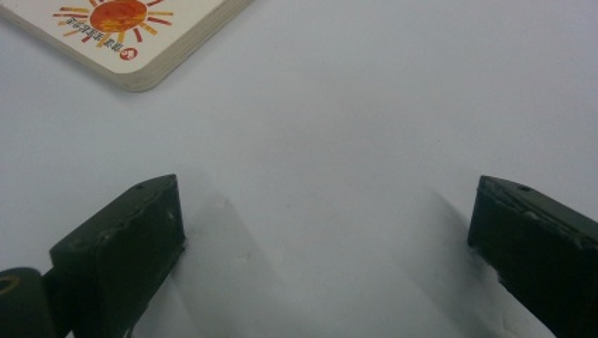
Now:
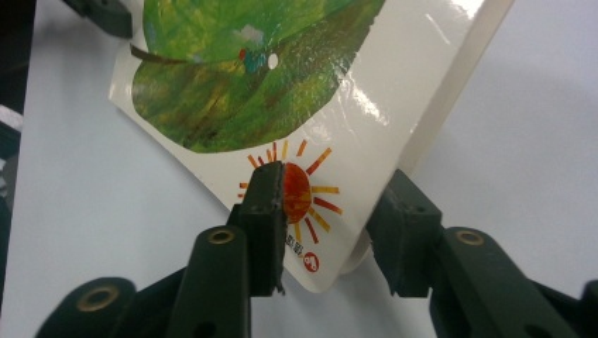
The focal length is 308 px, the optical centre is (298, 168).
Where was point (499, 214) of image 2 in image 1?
[371, 40]
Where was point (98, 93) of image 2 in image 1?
out of view
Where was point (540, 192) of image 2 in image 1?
[397, 22]
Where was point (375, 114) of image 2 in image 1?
out of view
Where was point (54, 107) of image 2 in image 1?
out of view
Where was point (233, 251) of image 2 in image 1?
on the gripper
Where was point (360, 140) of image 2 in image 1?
out of view
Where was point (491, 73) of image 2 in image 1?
out of view
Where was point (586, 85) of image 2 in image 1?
out of view
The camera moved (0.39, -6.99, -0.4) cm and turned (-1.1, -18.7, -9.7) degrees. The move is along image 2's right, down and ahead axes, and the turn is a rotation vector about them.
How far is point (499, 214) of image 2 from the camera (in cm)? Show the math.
In image 1: (371, 40)
Lens distortion: small
With the camera's turn undone = (371, 40) rotated by (1.1, 18.7, 9.7) degrees = (518, 38)
Disparity in y = 38 − 214 = -176 px
Pixels from centre = 38 − 168 = -130 px
Depth = (focal length × move down − pixels from centre × move ahead) / disparity = (308 × (-6.99) − (-130) × (-0.4)) / (-176) = (-2152.92 − 52) / (-176) = -2204.92 / (-176) = 12.5 cm
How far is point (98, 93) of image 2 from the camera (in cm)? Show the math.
In image 1: out of view, so can't triangulate
Depth by eye ≈ 21.5 cm
